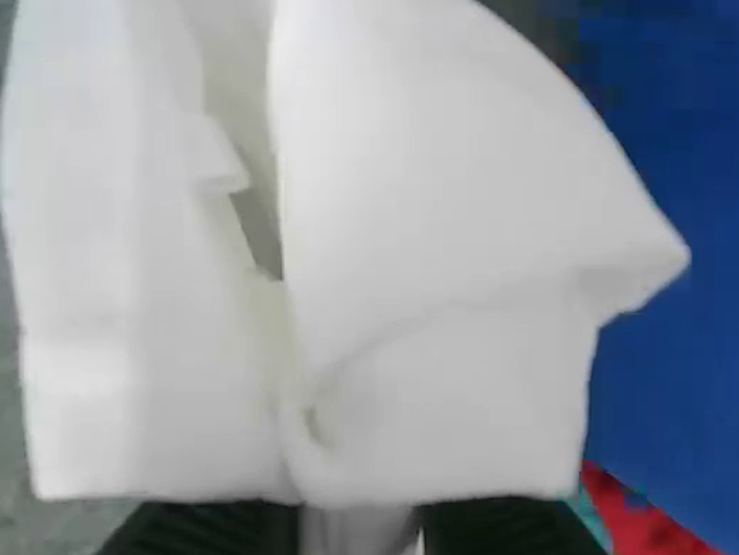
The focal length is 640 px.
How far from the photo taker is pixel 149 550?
0.08 meters

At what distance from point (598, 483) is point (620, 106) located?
5.22 inches

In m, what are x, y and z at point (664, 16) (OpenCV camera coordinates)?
(0.081, -0.072, 0.173)

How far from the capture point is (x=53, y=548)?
27.0 cm

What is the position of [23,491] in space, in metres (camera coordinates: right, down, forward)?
(-0.139, 0.087, 0.266)

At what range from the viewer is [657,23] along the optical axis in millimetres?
173

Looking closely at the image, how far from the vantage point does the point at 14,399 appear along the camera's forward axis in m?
0.26

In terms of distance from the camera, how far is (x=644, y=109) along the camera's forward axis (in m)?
0.17

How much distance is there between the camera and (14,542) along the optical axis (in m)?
0.27

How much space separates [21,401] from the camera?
25.8 cm

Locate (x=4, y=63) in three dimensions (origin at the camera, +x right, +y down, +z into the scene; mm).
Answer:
(-127, -75, 233)

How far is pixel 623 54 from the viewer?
176mm

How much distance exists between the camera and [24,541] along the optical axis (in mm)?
270
